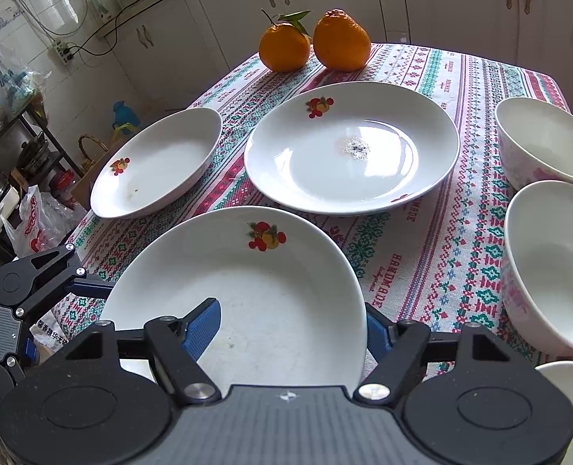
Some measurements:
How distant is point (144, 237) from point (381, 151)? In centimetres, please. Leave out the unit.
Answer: 24.0
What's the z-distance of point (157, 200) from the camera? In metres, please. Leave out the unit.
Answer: 0.249
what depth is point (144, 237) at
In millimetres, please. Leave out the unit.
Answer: 270
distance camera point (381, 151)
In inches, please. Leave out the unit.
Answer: 9.8
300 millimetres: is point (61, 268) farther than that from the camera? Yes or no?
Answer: no
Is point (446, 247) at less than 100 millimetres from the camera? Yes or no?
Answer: no
